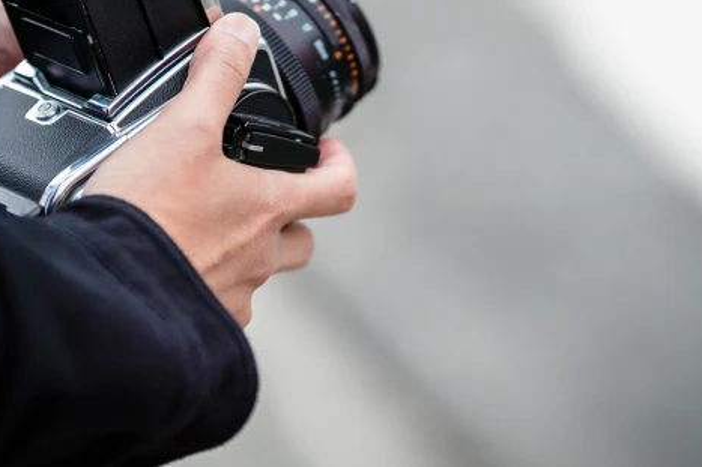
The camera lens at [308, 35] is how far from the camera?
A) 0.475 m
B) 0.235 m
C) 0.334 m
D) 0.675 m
D
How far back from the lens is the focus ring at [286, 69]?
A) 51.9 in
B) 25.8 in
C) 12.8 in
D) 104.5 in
B
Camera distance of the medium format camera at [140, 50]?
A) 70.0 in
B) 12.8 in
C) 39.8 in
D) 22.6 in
D
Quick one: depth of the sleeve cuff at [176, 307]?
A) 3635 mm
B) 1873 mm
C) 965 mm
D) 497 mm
D
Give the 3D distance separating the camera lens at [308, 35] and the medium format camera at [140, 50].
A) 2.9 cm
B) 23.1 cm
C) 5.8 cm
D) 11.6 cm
D
